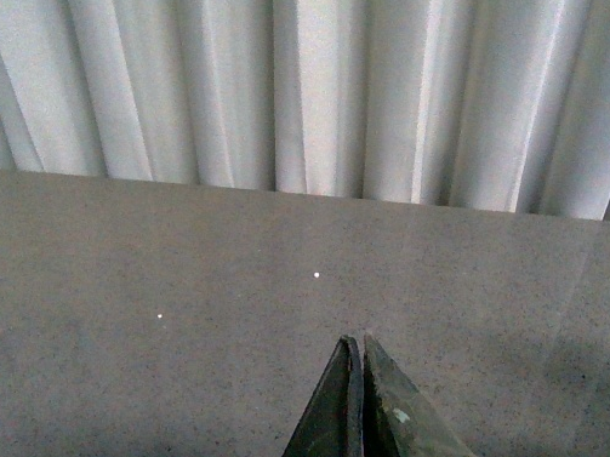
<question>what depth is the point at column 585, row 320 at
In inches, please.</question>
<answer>18.5 inches</answer>
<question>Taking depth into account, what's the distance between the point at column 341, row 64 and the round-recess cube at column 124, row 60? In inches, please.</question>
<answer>I can't spot any round-recess cube.</answer>
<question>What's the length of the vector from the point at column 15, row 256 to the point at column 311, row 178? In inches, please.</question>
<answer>15.1 inches</answer>
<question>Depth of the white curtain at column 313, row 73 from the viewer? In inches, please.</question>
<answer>23.9 inches</answer>
